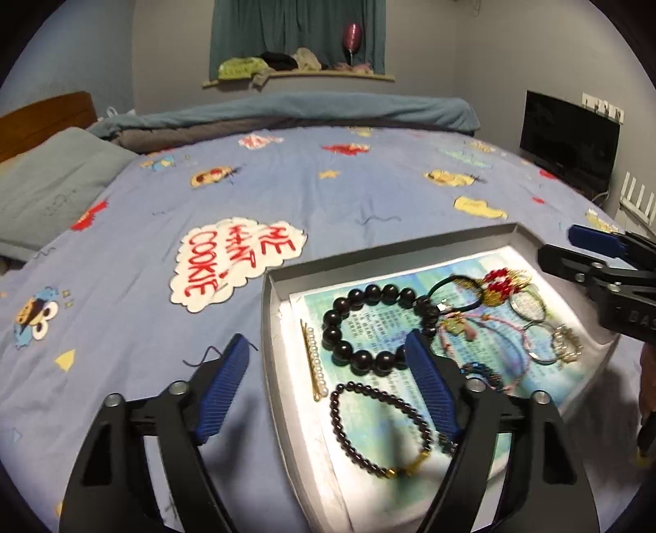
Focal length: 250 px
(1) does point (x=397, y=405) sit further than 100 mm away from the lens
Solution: yes
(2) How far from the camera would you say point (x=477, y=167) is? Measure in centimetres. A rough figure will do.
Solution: 53
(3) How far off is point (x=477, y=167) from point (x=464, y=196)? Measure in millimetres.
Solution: 248
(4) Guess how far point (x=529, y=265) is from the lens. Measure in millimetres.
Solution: 230
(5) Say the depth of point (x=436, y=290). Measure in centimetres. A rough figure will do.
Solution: 21
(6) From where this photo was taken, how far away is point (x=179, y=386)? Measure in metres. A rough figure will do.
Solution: 0.07
